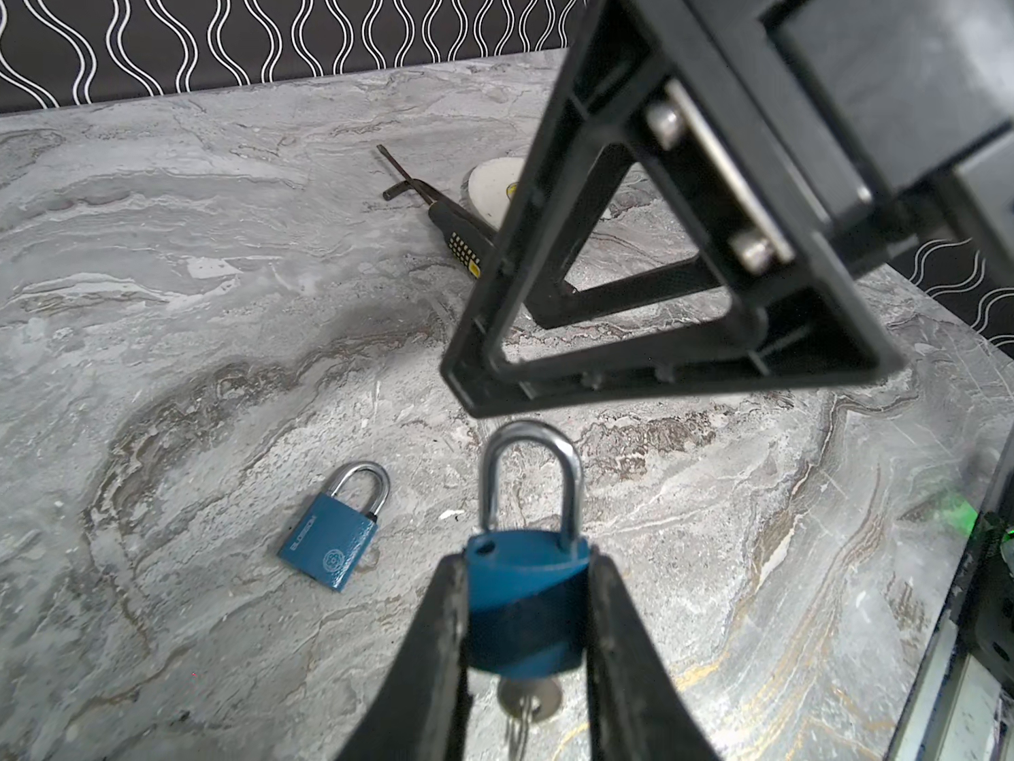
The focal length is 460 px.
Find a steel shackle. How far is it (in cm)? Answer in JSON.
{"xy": [355, 467], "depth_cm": 27.2}
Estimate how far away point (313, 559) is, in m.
0.234
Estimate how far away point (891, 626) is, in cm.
29.6
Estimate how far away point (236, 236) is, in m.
0.360
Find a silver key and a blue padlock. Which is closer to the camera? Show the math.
Silver key: pixel (527, 697), depth ≈ 6.4 cm
Blue padlock: pixel (527, 569), depth ≈ 8.4 cm
Comparison: 6.4 < 8.4
Answer: silver key
